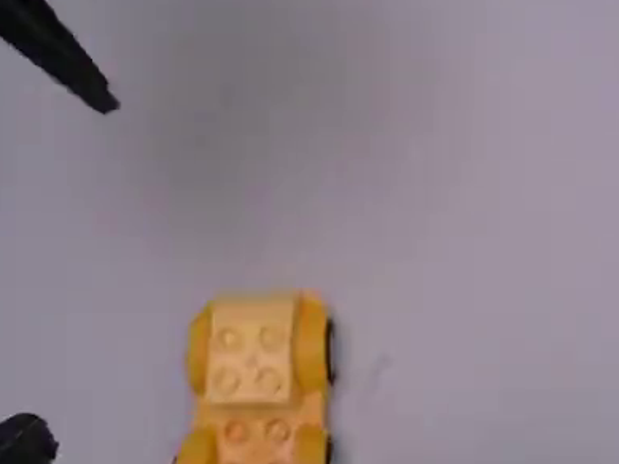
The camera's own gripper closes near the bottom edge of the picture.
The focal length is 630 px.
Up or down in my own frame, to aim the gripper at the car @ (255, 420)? Down.
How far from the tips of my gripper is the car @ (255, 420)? 15.4 centimetres.
